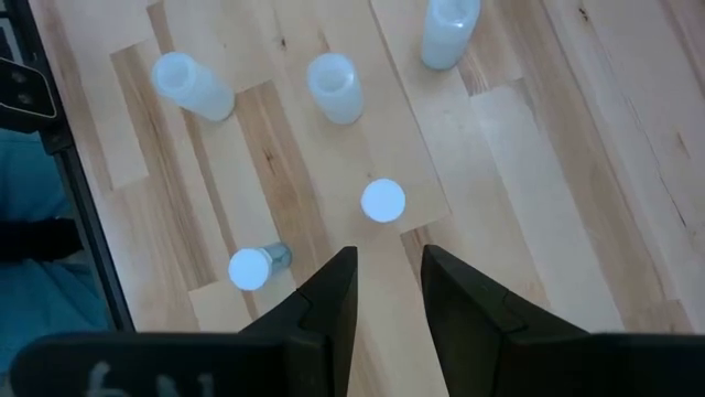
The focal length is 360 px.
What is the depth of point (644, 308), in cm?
26.1
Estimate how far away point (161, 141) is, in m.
0.30
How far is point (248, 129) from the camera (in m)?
0.29
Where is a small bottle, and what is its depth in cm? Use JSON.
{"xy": [184, 81], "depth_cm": 23.4}
